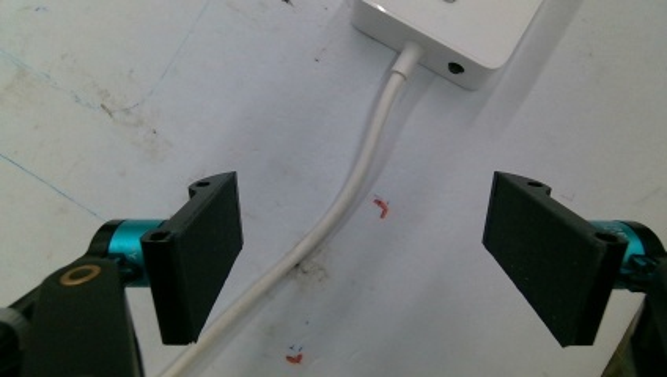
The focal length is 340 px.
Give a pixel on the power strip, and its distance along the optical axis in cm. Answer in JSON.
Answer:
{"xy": [463, 30], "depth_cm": 16.7}

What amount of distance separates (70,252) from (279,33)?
0.590ft

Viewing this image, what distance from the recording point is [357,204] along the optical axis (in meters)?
0.19

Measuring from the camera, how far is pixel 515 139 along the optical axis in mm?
191

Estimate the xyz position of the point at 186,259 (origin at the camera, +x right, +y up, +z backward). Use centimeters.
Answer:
(-3.1, -1.5, -7.2)

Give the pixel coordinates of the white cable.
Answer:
[357,184]

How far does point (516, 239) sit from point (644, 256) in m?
0.03

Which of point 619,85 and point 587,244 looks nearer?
point 587,244

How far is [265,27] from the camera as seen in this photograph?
203mm

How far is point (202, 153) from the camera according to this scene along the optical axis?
200mm

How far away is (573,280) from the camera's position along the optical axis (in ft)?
0.24

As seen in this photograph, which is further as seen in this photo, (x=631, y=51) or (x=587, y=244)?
(x=631, y=51)

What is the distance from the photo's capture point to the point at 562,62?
0.631 ft

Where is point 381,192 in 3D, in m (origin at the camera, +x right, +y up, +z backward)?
(0.027, -0.002, -0.193)

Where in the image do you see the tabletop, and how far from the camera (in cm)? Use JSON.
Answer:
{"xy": [118, 95], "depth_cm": 20.5}

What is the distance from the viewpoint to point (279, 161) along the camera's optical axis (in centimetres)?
19.8

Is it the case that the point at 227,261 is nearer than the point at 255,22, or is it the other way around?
the point at 227,261

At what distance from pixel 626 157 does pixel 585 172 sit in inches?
0.93

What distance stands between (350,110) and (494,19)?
0.09m

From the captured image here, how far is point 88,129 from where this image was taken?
20.5cm
